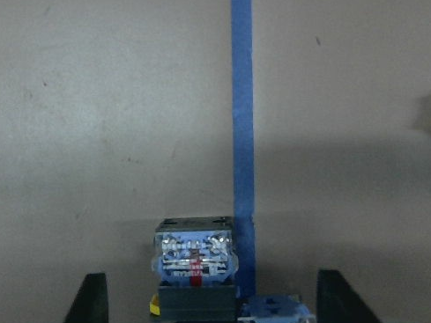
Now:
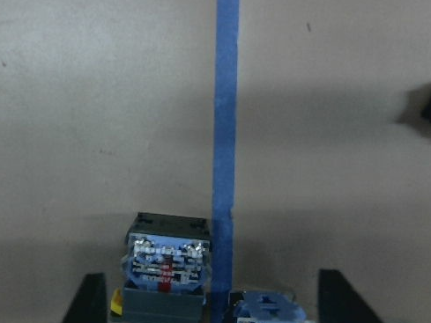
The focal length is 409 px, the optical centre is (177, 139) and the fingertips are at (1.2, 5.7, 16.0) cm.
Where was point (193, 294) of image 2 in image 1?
[224, 284]
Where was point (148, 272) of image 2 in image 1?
[178, 268]
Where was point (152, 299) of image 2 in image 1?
[186, 294]
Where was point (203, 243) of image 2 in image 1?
[225, 233]
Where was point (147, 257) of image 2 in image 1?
[175, 253]
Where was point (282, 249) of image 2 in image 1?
[303, 256]
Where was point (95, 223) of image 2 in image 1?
[125, 227]
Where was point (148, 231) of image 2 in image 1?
[172, 229]
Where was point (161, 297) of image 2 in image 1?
[194, 292]
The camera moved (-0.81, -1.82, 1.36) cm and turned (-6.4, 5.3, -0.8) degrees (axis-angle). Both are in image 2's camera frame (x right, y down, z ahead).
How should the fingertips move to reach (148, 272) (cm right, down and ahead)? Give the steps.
In image 1: (178, 268)
Lens distortion: small
With the camera's turn undone = (178, 268) rotated by (6.4, -5.3, 0.8) degrees = (139, 219)
Shift in y = 219 − 272 = -53 px
Pixels from centre = 219 − 139 = 80 px
Depth = (focal length × move down − pixels from centre × move ahead) / shift = (409 × (-1.82) − 80 × 1.36) / (-53) = (-744.38 − 108.8) / (-53) = -853.18 / (-53) = 16.1 cm
Right of the camera = (x − centre x) × depth / focal length = (148 − 177) × 16.1 / 409 = -1.1 cm
Down from the camera = (y − centre y) × depth / focal length = (272 − 139) × 16.1 / 409 = 5.2 cm
Offset = (right, down, depth) − fingertips = (-1.1, 5.2, 16.1) − (1.2, 5.7, 16.0) = (-2.3, -0.5, 0.1) cm
Is that point where the fingertips would close? maybe
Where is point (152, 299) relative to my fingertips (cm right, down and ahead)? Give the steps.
In image 1: (186, 294)
Lens distortion: small
With the camera's turn undone = (186, 294) rotated by (6.4, -5.3, 0.8) degrees = (147, 244)
Shift in y = 244 − 299 = -55 px
Pixels from centre = 244 − 139 = 105 px
Depth = (focal length × move down − pixels from centre × move ahead) / shift = (409 × (-1.82) − 105 × 1.36) / (-55) = (-744.38 − 142.8) / (-55) = -887.18 / (-55) = 16.1 cm
Right of the camera = (x − centre x) × depth / focal length = (152 − 177) × 16.1 / 409 = -1.0 cm
Down from the camera = (y − centre y) × depth / focal length = (299 − 139) × 16.1 / 409 = 6.3 cm
Offset = (right, down, depth) − fingertips = (-1.0, 6.3, 16.1) − (1.2, 5.7, 16.0) = (-2.2, 0.6, 0.1) cm
Is that point where the fingertips would close? maybe
